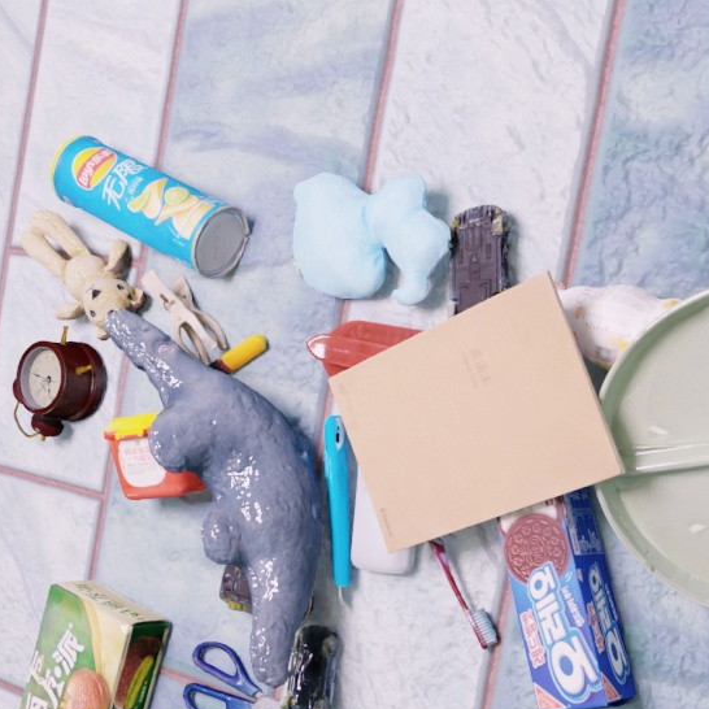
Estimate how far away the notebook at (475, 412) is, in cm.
88.1
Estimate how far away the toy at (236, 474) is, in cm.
101.3
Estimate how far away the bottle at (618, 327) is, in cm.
85.6
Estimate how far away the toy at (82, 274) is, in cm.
118.7
